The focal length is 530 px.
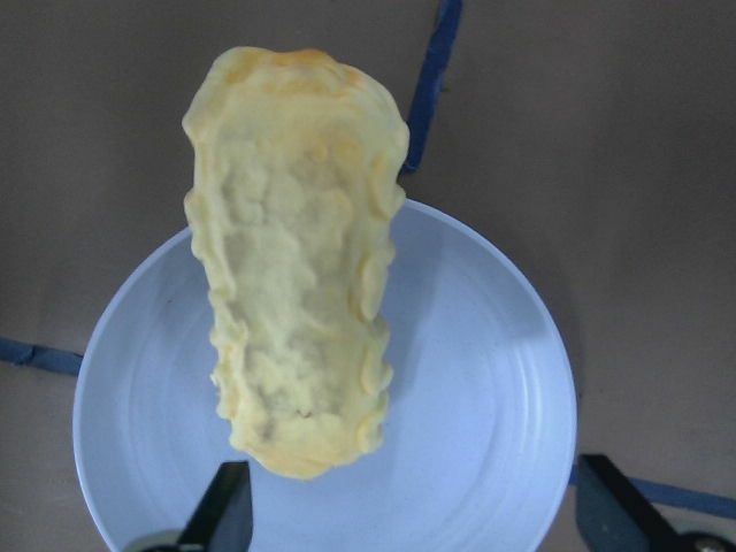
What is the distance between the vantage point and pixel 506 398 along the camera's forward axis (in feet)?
0.748

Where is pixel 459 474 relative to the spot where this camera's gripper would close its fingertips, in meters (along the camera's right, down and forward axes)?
(0.028, 0.030, 0.077)

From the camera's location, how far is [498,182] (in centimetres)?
22.7

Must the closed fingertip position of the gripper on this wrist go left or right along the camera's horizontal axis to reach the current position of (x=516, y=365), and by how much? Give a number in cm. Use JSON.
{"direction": "right", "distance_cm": 4.9}

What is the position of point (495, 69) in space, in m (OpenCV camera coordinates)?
(0.051, -0.085, 0.221)

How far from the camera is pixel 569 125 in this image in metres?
0.226

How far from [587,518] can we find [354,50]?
184 mm

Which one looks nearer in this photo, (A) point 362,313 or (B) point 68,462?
(A) point 362,313

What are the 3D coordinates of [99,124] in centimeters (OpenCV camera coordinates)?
(-10.9, -6.1, 21.6)

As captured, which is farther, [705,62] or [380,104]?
[705,62]

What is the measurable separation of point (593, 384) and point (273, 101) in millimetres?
186

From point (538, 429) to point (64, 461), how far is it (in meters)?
0.206

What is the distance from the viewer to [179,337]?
0.223 m

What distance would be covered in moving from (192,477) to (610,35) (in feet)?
0.846

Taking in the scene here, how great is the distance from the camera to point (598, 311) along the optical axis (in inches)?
9.35

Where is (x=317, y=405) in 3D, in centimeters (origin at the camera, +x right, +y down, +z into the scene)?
(-1.6, 4.0, 16.5)

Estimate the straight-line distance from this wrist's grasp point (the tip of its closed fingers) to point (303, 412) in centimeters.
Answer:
3.6

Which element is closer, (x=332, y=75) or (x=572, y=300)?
(x=332, y=75)

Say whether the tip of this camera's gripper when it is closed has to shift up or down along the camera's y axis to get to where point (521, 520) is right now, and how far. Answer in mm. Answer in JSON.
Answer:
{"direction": "down", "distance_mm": 45}

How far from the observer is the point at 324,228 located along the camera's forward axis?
0.506 ft

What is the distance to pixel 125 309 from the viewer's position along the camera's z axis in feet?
0.685

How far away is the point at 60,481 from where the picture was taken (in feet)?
0.777

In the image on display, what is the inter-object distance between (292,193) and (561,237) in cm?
13.2

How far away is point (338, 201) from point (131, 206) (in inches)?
4.42

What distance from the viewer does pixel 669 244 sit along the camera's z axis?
23.5cm
